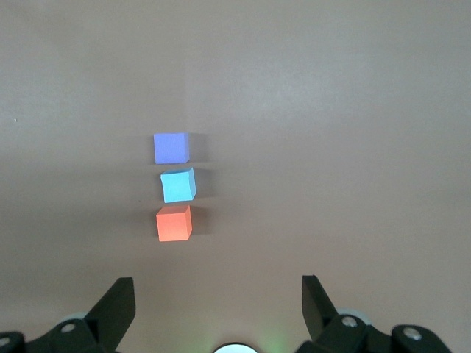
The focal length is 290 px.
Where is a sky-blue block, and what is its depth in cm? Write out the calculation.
Pixel: (179, 184)
Edges: (163, 187), (195, 183)
Span in pixels = √((195 - 163)² + (187 - 183)²) = 32 px
Actual span ≈ 6.7 cm
Depth = focal length × actual span / span in pixels = 290 × 6.7 / 32 = 60.7 cm
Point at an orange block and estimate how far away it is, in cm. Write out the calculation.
Pixel: (174, 218)
Edges: (156, 224), (191, 222)
Span in pixels = √((191 - 156)² + (224 - 222)²) = 35 px
Actual span ≈ 7.2 cm
Depth = focal length × actual span / span in pixels = 290 × 7.2 / 35 = 59.7 cm
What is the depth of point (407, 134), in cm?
61.7
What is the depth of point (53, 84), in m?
0.595
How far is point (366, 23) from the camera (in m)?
0.573
